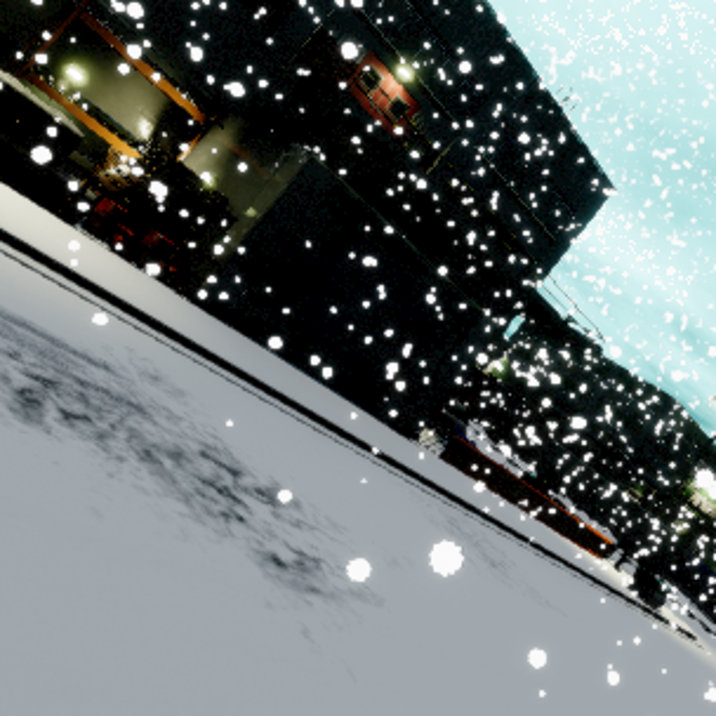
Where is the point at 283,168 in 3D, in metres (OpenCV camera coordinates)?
(-1.77, -5.04, 20.79)

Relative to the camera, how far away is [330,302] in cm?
2277

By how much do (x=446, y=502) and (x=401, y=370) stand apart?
5.37 metres

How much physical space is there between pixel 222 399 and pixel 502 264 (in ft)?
62.3

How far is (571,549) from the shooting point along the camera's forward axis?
29389 mm

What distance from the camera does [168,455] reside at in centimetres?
995

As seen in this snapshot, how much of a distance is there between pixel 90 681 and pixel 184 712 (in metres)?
0.69

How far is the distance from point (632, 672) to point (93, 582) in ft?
48.3

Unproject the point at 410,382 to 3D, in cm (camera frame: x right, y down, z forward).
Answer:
(191, 82, 2495)

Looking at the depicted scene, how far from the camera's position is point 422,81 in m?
29.6

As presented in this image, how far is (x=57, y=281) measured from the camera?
14072 millimetres

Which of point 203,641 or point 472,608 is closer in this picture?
point 203,641

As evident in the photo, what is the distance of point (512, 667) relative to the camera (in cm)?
1123

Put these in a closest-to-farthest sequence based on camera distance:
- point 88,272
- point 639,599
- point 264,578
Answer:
point 264,578 → point 88,272 → point 639,599

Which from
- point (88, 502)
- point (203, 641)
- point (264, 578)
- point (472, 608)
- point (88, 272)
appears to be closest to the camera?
point (203, 641)

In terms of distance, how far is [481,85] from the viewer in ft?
93.1

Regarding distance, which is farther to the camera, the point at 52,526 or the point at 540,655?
the point at 52,526

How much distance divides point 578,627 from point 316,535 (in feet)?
31.6

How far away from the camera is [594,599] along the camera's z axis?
23521mm

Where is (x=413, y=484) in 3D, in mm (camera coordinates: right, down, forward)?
(1579, 3290, 19816)

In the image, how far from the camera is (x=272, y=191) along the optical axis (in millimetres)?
20534

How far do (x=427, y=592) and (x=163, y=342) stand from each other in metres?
7.02

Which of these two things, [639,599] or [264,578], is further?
[639,599]
